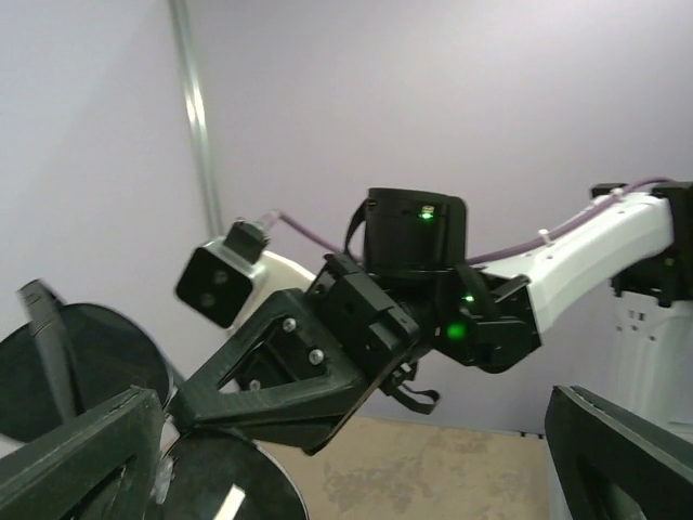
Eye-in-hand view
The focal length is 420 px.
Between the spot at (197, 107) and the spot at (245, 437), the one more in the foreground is the spot at (245, 437).
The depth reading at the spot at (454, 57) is 71.6 cm.
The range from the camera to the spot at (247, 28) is 83.7 cm.
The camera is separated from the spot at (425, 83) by 74.4 cm.
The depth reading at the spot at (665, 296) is 40.2 cm.
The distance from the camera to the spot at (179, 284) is 24.7 cm.
